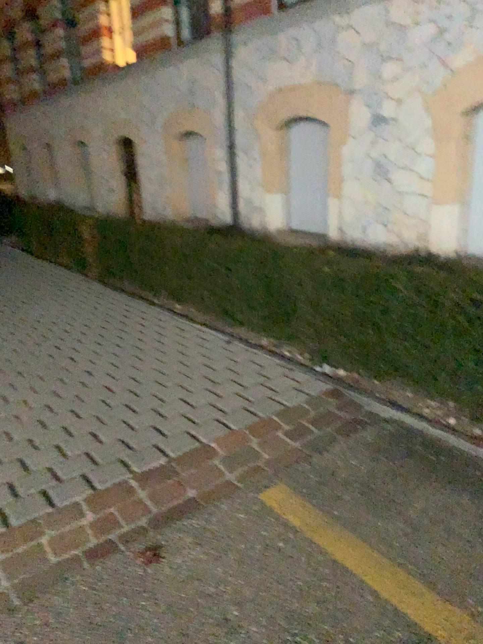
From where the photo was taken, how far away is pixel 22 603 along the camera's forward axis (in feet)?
6.34

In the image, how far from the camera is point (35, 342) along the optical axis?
4.50 metres

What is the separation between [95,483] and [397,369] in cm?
178

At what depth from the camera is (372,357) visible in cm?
326

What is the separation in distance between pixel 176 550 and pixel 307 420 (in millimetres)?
1158

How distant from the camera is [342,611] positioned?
5.99ft

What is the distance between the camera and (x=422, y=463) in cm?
262

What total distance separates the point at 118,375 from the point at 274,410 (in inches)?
50.3

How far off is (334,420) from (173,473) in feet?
3.20

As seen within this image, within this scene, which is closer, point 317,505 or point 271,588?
point 271,588

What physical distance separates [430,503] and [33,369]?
2941mm

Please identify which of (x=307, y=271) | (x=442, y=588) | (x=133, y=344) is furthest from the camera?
(x=133, y=344)

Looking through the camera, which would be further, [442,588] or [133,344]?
[133,344]

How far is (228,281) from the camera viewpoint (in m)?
4.36

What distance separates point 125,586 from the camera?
198 centimetres

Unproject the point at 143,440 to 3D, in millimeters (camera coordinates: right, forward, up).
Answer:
(-537, 2943, -693)

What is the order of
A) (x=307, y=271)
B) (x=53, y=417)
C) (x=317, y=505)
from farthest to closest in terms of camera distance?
1. (x=307, y=271)
2. (x=53, y=417)
3. (x=317, y=505)

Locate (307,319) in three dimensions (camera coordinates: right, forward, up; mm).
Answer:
(461, 3688, -32)

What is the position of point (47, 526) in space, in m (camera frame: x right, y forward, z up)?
(-0.84, 2.32, -0.92)

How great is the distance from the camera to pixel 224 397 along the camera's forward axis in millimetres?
3387

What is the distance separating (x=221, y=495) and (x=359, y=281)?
1.52 meters

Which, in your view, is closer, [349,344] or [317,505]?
[317,505]

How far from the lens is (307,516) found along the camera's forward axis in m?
2.28
